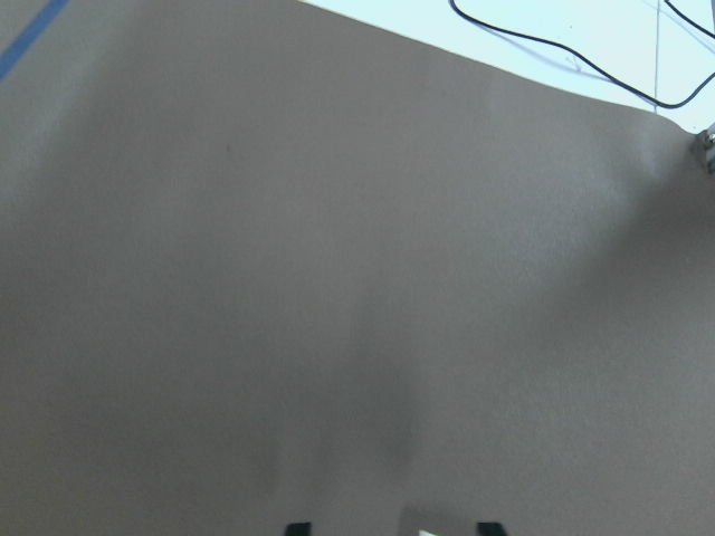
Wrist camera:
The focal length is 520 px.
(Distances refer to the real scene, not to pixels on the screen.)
The distance of the point at (106,409) from the point at (226,195) is about 104 mm.
The point at (437,319) is more remote from the camera than the point at (106,409) by 36 mm.
The camera sees the point at (226,195) at a depth of 242 mm.
The vector from the point at (658,222) to the point at (366,212) has a length of 156 mm.
Of the point at (658,222) and the point at (601,468), the lower depth value goes to the point at (601,468).
The point at (366,212) sits 250 mm from the camera.
Looking through the camera, the point at (389,439) is about 206 mm away.
Measured point to point, the point at (389,439) and the point at (601,468) are 90 mm apart.
